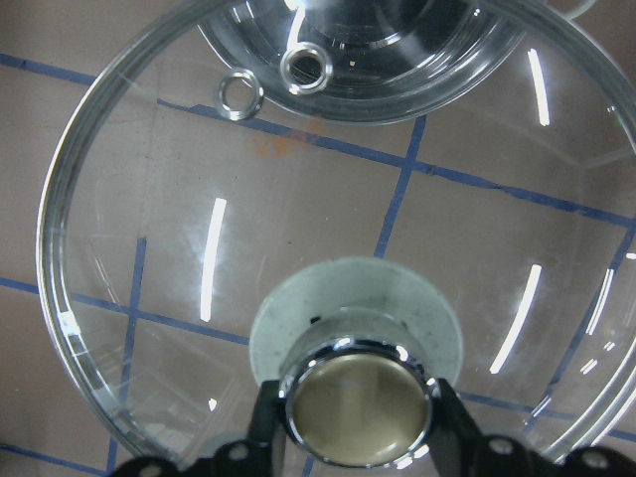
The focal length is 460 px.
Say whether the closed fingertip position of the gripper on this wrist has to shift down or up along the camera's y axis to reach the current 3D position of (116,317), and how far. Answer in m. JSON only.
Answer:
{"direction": "down", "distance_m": 0.029}

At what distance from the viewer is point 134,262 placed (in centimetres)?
49.2

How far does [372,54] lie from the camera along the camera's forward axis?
382 millimetres

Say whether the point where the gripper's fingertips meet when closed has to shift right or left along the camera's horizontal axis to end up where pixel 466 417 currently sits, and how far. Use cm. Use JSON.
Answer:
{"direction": "right", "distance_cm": 2.8}

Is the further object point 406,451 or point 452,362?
point 452,362

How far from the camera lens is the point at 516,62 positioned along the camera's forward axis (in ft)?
1.350

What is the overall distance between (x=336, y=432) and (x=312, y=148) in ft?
1.131

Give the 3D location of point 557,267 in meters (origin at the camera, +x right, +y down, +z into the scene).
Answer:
(0.241, 0.030, 0.469)

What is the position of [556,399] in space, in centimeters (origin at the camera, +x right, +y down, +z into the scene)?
(26.5, 18.1, 51.6)

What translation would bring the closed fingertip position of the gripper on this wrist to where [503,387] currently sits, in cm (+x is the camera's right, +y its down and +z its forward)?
(19.2, 10.8, 35.4)

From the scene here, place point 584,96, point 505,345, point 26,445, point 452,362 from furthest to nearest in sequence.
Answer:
point 26,445
point 505,345
point 584,96
point 452,362

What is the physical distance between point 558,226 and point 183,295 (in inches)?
15.49

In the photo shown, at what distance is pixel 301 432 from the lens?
0.132 meters

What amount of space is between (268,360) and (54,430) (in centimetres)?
55.1

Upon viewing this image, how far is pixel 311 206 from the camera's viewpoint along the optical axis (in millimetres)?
463

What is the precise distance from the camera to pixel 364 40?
14.89 inches

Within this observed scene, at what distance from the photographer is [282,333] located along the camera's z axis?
0.510 feet

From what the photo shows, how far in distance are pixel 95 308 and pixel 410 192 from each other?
0.360 metres

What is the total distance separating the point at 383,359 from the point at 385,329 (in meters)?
0.013

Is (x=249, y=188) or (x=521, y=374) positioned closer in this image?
(x=249, y=188)

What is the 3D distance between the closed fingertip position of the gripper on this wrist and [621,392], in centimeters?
11.9

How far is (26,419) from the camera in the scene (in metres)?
0.566

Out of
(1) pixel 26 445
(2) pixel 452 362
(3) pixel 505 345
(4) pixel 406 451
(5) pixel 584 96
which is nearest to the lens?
(4) pixel 406 451

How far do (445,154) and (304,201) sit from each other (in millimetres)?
143

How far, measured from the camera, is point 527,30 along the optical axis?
169 millimetres

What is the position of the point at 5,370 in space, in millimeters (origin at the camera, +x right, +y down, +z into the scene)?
(-373, 156, 545)

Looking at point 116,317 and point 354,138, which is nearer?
point 354,138
